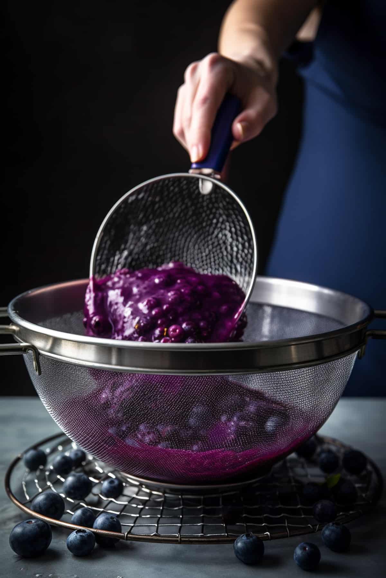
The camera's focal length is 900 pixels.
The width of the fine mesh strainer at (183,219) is twelve centimetres.
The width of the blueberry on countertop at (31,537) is two centimetres.
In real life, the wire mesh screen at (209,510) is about twenty-one centimetres long.
